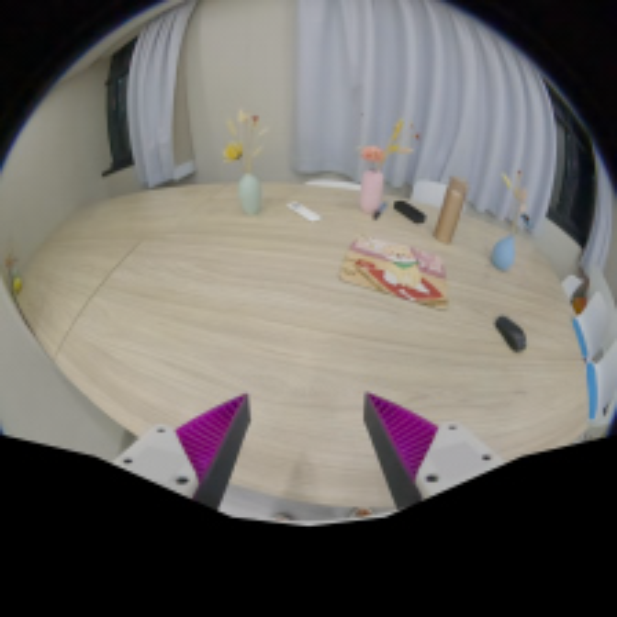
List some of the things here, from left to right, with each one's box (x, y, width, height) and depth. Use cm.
- dried flower: [223, 143, 19, 20], 55.1 cm
- light green vase: [240, 174, 22, 41], 62.5 cm
- white remote control: [286, 201, 34, 22], 69.8 cm
- pink vase: [361, 171, 22, 44], 64.3 cm
- white chair: [410, 179, 36, 30], 109.5 cm
- brown cylindrical bottle: [435, 179, 31, 63], 52.6 cm
- blue vase: [490, 234, 25, 36], 53.9 cm

